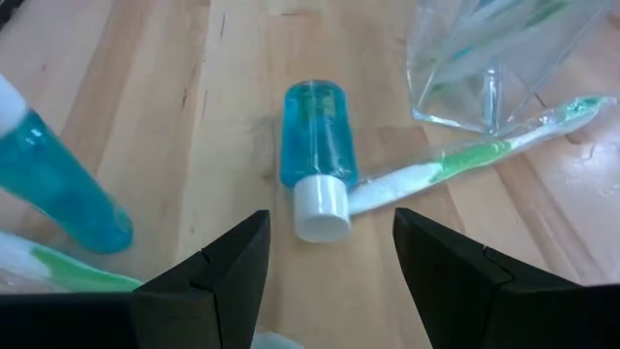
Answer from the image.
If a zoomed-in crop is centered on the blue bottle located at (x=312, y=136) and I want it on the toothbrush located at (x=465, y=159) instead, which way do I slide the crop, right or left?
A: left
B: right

B

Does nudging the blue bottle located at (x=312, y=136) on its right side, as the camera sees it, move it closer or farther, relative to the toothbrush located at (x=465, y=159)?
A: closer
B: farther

B

